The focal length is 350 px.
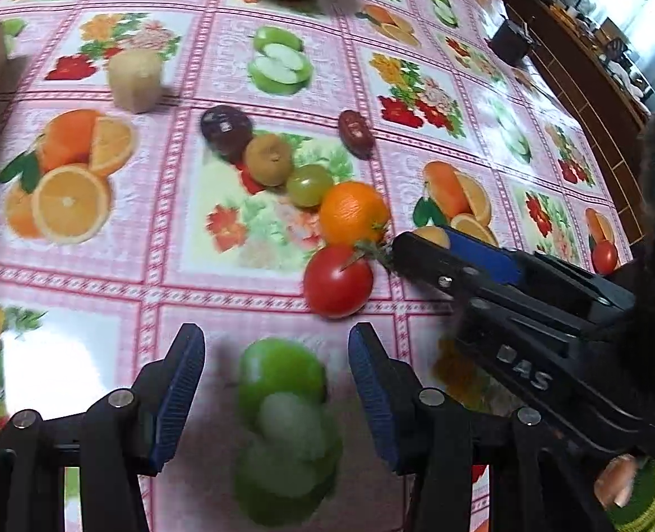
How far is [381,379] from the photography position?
3.59 inches

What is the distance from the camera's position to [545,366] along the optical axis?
3.36 inches

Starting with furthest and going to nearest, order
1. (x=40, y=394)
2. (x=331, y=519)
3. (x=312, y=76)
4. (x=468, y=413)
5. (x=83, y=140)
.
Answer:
(x=312, y=76), (x=83, y=140), (x=331, y=519), (x=40, y=394), (x=468, y=413)

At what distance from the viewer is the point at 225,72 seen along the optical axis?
0.20 metres

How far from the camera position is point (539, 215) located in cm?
26.8

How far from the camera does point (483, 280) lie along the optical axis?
127 millimetres

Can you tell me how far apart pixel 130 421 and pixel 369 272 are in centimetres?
11.0

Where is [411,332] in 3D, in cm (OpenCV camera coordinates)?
(4.5, 3.5, 17.7)

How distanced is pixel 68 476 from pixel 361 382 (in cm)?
12.6

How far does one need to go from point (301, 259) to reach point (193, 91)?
0.418 ft

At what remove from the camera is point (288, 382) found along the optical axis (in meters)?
0.14

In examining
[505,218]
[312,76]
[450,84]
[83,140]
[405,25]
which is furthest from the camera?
[405,25]

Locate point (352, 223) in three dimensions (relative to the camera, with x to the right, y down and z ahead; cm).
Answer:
(1.1, -1.9, 15.5)

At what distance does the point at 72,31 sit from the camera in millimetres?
165

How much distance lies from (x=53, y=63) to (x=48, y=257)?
155mm

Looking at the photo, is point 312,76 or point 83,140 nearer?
point 83,140

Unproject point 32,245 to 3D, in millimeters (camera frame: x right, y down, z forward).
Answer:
(-137, -7, 119)

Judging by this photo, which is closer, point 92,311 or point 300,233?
point 92,311

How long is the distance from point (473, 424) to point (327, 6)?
1.188ft

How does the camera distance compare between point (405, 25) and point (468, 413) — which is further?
point (405, 25)

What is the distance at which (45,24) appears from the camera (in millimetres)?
158

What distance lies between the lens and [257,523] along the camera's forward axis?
115mm

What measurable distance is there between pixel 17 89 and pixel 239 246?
0.19 m
